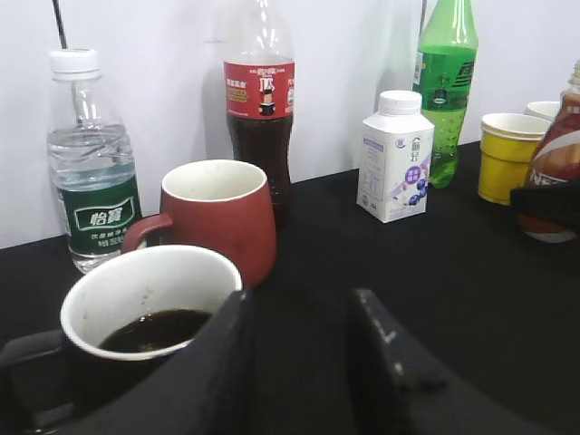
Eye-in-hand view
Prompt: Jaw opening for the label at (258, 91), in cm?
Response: 5.7 centimeters

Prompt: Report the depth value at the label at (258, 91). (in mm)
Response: 367 millimeters

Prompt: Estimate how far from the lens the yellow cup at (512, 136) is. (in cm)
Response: 45.2 centimeters

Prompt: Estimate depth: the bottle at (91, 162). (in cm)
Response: 32.0 centimeters

